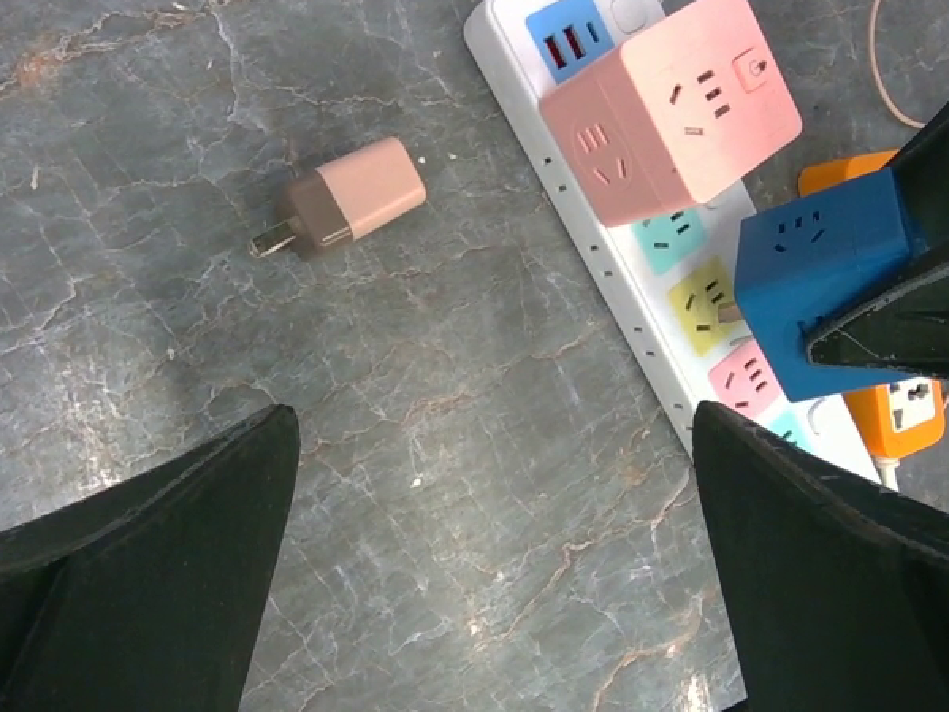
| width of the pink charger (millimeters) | 79 |
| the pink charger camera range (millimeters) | 223 |
